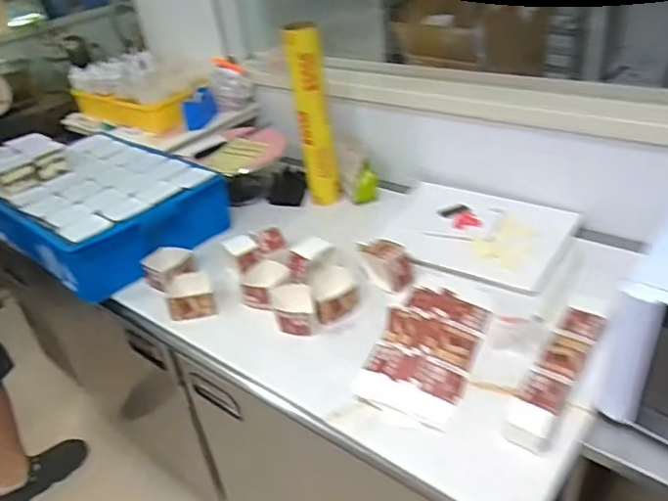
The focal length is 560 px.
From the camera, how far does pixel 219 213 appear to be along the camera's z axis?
1.454 metres

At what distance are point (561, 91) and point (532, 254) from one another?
391 mm

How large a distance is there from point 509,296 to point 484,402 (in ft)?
0.919

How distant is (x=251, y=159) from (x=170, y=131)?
355 mm

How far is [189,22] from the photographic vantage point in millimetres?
1750

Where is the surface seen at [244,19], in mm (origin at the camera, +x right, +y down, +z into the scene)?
(-289, -743, 1812)

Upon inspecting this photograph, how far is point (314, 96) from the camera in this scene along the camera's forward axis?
137.3 cm

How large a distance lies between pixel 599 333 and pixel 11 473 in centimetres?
182.5

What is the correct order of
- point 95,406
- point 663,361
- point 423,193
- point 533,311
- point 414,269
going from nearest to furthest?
point 663,361 → point 533,311 → point 414,269 → point 423,193 → point 95,406

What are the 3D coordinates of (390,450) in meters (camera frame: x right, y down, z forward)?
(0.087, 0.308, 0.869)

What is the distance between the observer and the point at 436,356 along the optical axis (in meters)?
0.985

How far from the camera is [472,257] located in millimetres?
1232

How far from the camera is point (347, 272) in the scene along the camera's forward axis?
123.1cm

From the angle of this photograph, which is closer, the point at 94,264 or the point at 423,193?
the point at 94,264

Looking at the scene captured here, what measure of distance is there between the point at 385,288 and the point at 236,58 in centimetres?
98.2

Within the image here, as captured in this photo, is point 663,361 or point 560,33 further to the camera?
point 560,33

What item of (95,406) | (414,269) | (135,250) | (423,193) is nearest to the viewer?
(414,269)

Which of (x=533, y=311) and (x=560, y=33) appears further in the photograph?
(x=560, y=33)

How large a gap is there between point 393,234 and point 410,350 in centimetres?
41.8

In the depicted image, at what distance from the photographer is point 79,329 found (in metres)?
2.033

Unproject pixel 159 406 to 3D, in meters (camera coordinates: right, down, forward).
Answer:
(-0.635, 0.569, 2.058)

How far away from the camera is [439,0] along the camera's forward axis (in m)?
1.694

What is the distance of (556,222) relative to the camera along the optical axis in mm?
1295
